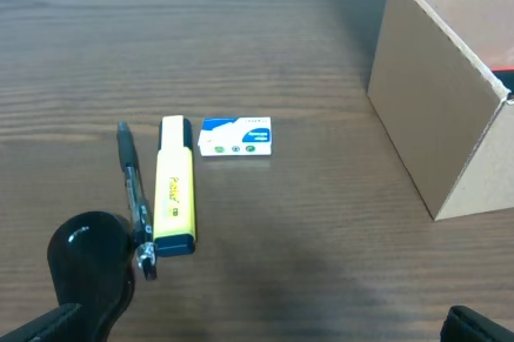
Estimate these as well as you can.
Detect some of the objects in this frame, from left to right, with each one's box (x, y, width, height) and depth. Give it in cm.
1. black pen: [116, 121, 40, 159]; 23.7 cm
2. yellow highlighter: [154, 115, 42, 141]; 24.2 cm
3. small white blue box: [198, 118, 74, 38]; 27.9 cm

